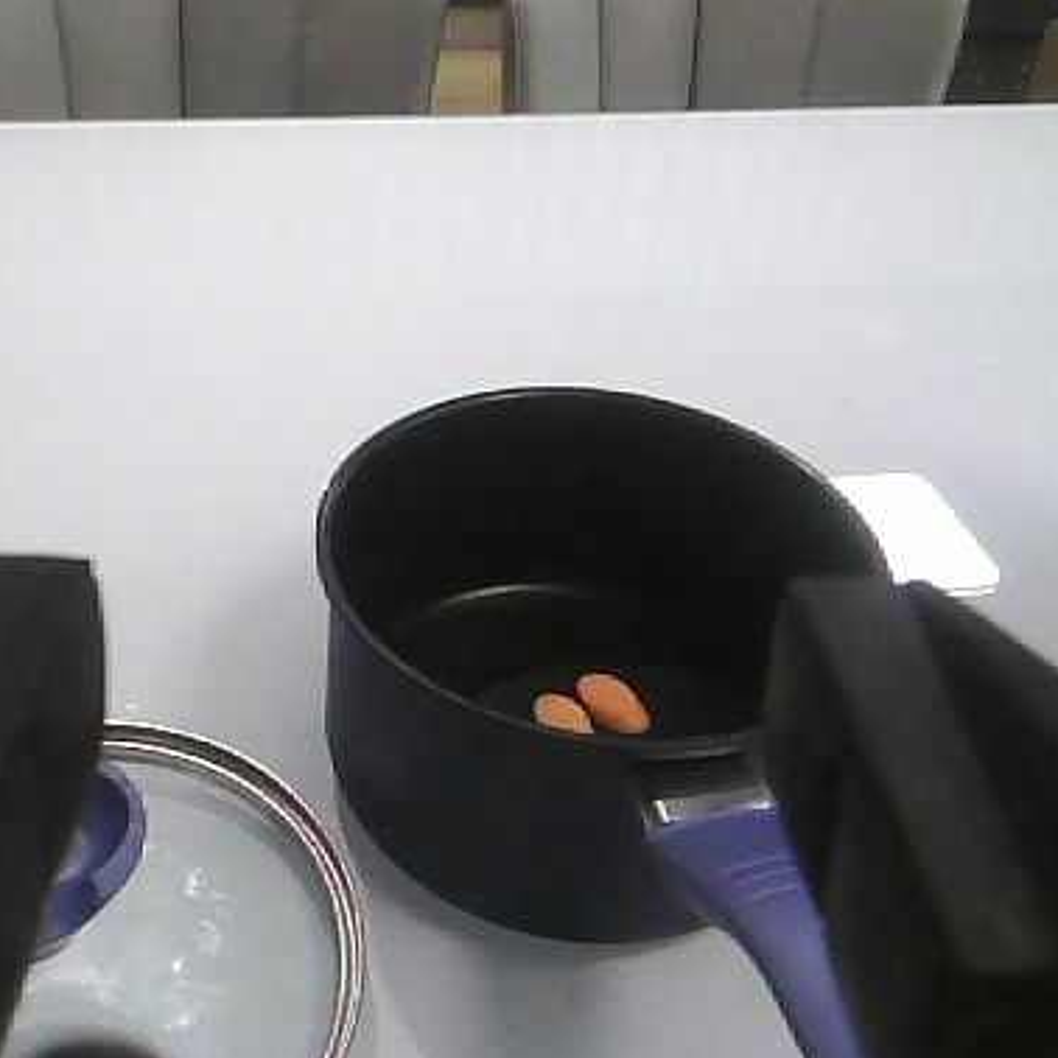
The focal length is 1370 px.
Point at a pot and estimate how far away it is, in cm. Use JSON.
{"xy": [524, 538], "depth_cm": 49.8}
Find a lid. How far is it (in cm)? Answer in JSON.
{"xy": [225, 958], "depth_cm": 38.0}
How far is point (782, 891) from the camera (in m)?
0.293
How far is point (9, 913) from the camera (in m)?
0.082
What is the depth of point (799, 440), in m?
0.623
